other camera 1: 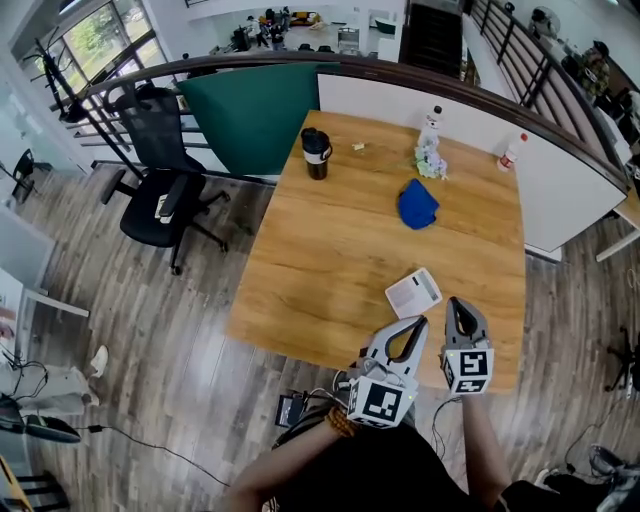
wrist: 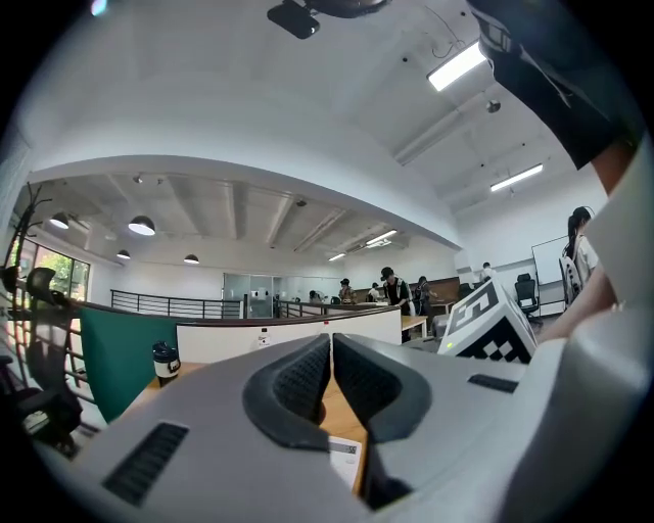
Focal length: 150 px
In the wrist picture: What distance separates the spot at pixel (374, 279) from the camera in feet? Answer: 16.7 ft
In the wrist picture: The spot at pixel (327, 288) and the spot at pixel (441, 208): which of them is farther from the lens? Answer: The spot at pixel (327, 288)
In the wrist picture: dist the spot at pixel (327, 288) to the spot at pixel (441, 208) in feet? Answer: 13.2 ft
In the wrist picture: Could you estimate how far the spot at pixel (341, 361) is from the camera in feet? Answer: 0.3 ft
